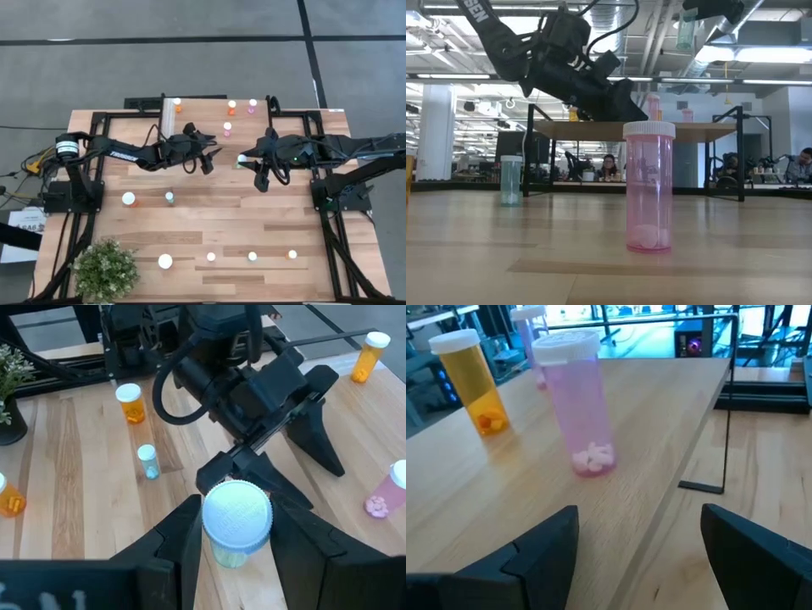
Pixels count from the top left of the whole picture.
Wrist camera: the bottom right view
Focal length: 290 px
The remaining forward travel before the fingers are even with the orange bottle located at [471, 381] is 0.09 meters.
The lateral and vertical move bringing the gripper in line with the orange bottle located at [471, 381] is 0.10 meters to the left and 0.05 meters up.
